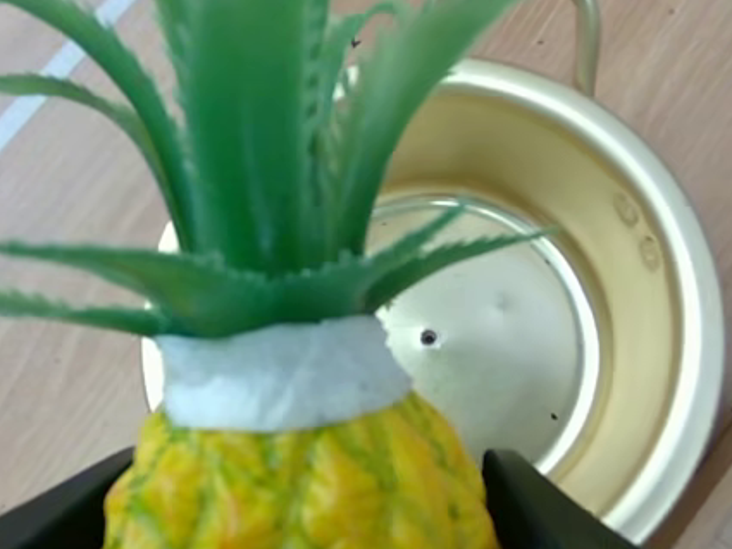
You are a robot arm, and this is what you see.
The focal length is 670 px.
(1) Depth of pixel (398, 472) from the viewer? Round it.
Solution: 8 centimetres
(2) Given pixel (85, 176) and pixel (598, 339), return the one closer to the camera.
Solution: pixel (598, 339)
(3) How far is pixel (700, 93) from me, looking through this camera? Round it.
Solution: 27 centimetres
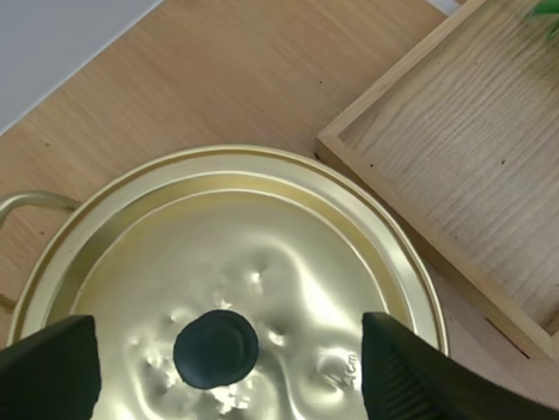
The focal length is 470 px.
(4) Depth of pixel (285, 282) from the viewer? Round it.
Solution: 18 centimetres
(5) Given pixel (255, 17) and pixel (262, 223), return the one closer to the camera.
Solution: pixel (262, 223)
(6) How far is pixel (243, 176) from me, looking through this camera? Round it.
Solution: 20 centimetres
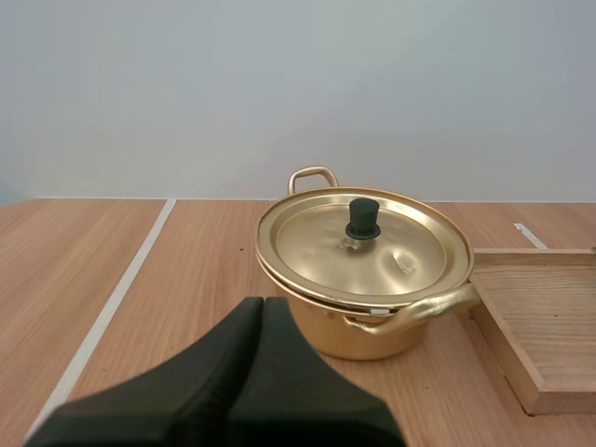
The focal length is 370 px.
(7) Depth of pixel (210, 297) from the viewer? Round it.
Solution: 33 centimetres
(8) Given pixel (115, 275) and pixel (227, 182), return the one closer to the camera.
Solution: pixel (115, 275)
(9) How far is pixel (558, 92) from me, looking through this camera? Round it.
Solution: 43 centimetres
